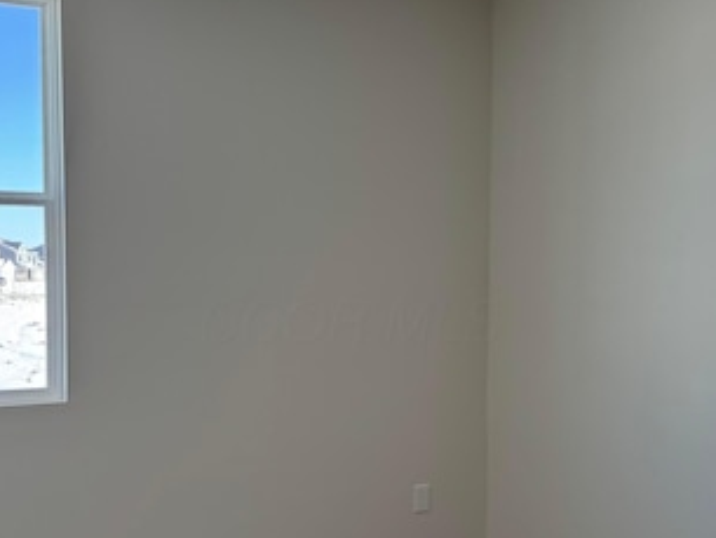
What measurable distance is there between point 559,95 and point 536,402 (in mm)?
1278

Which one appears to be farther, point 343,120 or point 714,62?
point 343,120

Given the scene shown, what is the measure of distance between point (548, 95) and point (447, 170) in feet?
1.77

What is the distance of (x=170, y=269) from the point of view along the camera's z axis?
3.83 metres

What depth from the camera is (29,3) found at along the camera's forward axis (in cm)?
368

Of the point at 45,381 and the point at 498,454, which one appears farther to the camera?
the point at 498,454

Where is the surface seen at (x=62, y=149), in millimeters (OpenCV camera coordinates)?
(-1074, -432, 3664)

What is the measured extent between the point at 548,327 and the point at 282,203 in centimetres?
121

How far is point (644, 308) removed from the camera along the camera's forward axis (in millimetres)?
3691

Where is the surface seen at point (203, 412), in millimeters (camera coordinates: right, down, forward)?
(-606, 561, 3894)

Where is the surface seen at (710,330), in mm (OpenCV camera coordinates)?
(1200, 210, 3423)

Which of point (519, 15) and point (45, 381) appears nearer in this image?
point (45, 381)

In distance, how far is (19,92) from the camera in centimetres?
367

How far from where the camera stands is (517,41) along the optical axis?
4379mm

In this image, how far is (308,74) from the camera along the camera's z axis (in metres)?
4.12

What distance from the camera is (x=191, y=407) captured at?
3.87 metres

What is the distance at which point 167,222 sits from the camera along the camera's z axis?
12.6ft

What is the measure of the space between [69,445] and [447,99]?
2.15 meters

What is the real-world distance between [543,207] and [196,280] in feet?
4.82

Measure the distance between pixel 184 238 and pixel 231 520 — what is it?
1.13 m

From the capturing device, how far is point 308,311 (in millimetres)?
4113
